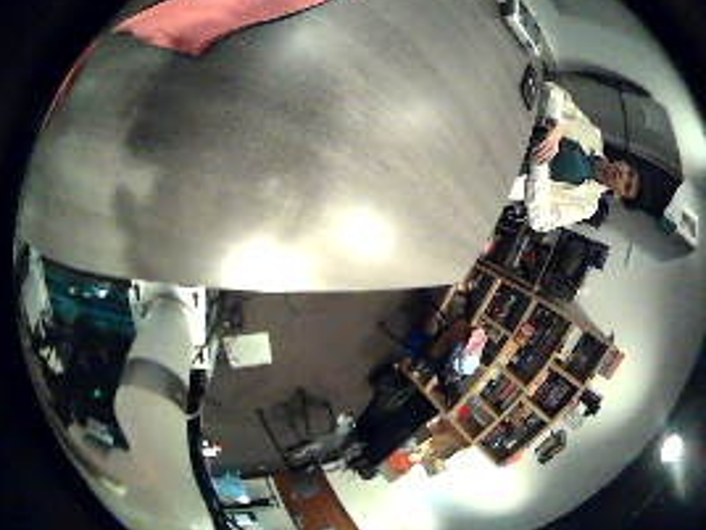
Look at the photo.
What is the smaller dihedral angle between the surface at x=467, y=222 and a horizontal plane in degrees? 0 degrees.
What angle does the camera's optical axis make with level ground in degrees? 53 degrees.
